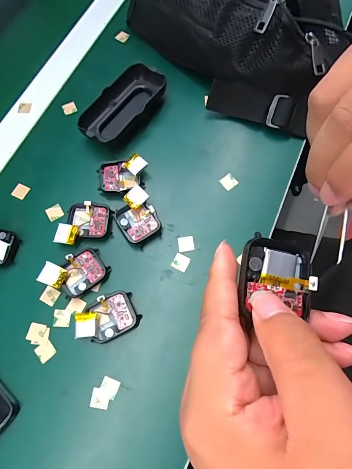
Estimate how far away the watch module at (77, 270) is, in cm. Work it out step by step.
Edge pixels: (37, 281), (101, 260)
Actual span ≈ 6.5 cm
Span in pixels = √((101 - 37)² + (281 - 260)²) = 67 px
Focal length ≈ 310 px
Distance from the camera = focal length · actual span / span in pixels = 310 · 6.5 / 67 = 30.1 cm
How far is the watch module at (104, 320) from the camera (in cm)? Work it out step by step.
Edge pixels: (75, 336), (134, 307)
Actual span ≈ 6.0 cm
Span in pixels = √((134 - 75)² + (336 - 307)²) = 66 px
Distance from the camera = focal length · actual span / span in pixels = 310 · 6.0 / 66 = 28.2 cm
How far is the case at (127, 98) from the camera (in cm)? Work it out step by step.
Edge pixels: (87, 136), (154, 71)
Actual span ≈ 10.8 cm
Span in pixels = √((154 - 87)² + (136 - 71)²) = 93 px
Distance from the camera = focal length · actual span / span in pixels = 310 · 10.8 / 93 = 36.0 cm
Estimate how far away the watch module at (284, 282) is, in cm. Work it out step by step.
Edge pixels: (250, 239), (249, 335)
Actual span ≈ 4.9 cm
Span in pixels = √((250 - 249)² + (335 - 239)²) = 96 px
Distance from the camera = focal length · actual span / span in pixels = 310 · 4.9 / 96 = 15.8 cm
